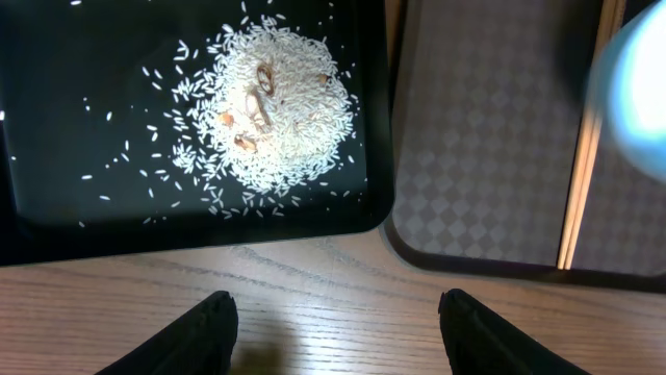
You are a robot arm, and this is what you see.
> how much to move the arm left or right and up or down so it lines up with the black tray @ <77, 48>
17.9 cm to the left, 5.7 cm up
